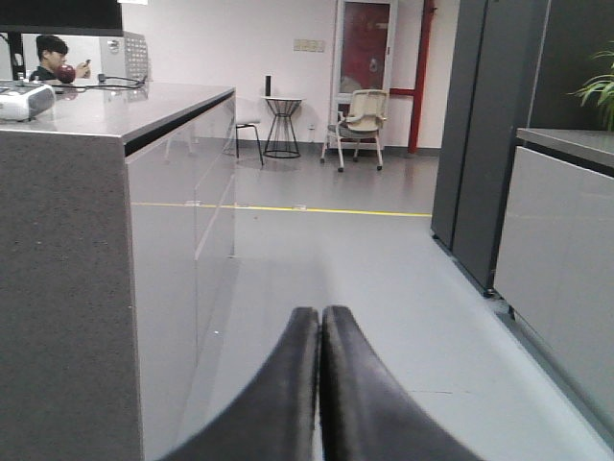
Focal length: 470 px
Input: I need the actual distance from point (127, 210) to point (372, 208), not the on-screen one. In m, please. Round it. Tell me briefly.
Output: 3.2 metres or so.
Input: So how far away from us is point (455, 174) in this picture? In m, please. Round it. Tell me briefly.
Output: 2.8 metres.
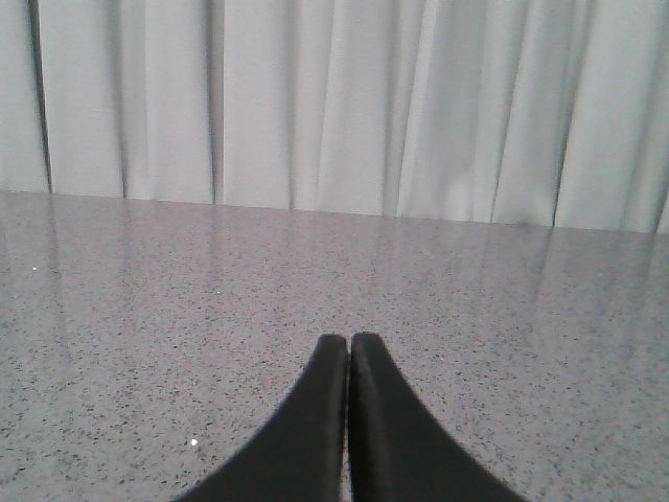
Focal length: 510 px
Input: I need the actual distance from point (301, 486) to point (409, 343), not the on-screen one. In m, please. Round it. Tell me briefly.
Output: 0.4 metres or so.
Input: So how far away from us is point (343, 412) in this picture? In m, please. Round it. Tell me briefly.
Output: 0.1 metres.
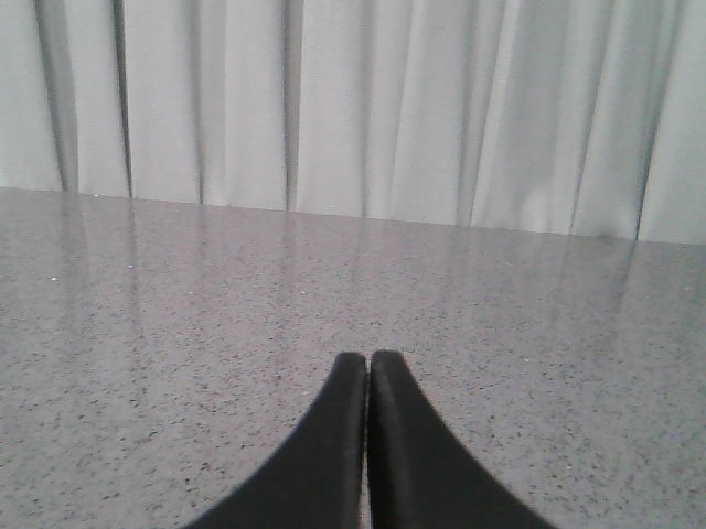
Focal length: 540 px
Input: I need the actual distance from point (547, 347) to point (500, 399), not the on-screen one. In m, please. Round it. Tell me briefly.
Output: 0.1 metres or so.
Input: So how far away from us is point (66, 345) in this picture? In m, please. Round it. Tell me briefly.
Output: 0.4 metres.
